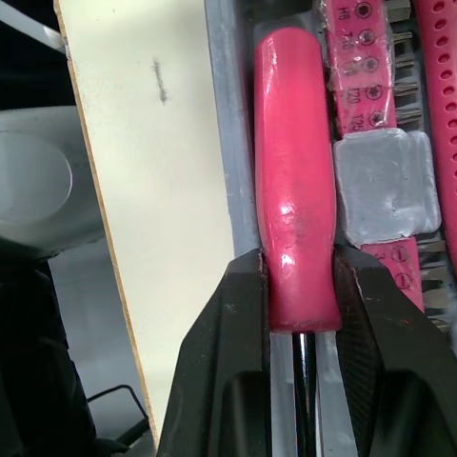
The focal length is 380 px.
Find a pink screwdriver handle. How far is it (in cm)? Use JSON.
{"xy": [292, 199], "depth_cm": 9.0}
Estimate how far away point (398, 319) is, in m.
0.065
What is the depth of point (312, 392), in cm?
8.9
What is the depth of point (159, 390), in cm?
14.1
